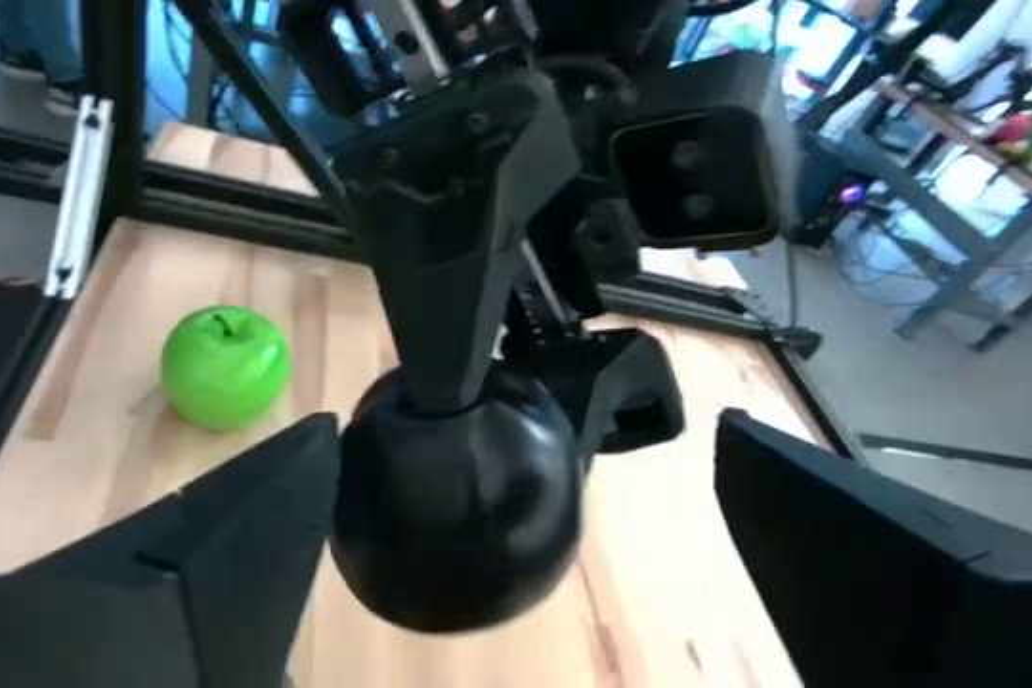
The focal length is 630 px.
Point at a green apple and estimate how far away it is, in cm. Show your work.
Pixel: (226, 346)
Edge pixels: (161, 367), (289, 367)
Size in pixels = 289 - 161 = 128 px
True size ≈ 7.9 cm
Depth = focal length · true size / size in pixels = 630 · 7.9 / 128 = 38.9 cm
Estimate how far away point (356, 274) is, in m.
0.612
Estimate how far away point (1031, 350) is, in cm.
371.9
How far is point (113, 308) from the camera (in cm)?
48.2
